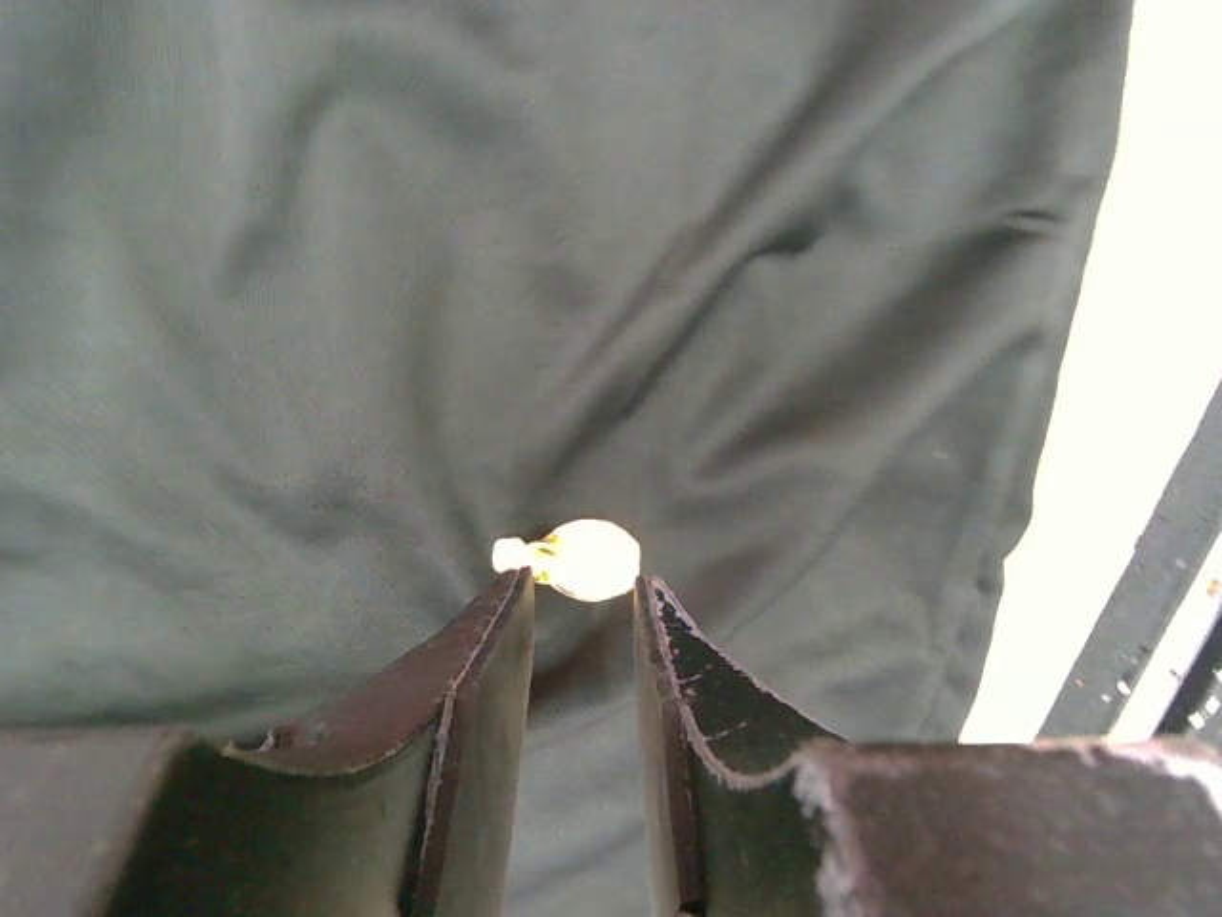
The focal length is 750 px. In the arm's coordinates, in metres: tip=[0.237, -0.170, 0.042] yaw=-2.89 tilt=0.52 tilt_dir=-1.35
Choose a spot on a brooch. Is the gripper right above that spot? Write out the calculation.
Brooch: at (583, 560)
Spot straight below the gripper: (585, 528)
Error right in the image ≈ -0.001 m
Error up in the image ≈ -0.008 m
Image right, in the arm's axes = (cos(yaw), sin(yaw)) = (cos(-2.89), sin(-2.89)) = (-0.969, -0.249)
Image up, in the arm's axes = (-sin(yaw), cos(yaw)) = (0.249, -0.969)
Move = error right × image right + error up × image up = -0.001 × (-0.969, -0.249) + (-0.008) × (0.249, -0.969) = (-0.001, 0.008) m
Goal = tip + move = (0.237, -0.170) + (-0.001, 0.008) = (0.236, -0.162) m
Length of the move = √((-0.001)² + 0.008²) = 0.008 m
Lined up (within 0.02 m)? 0.008 < 0.02, so yes
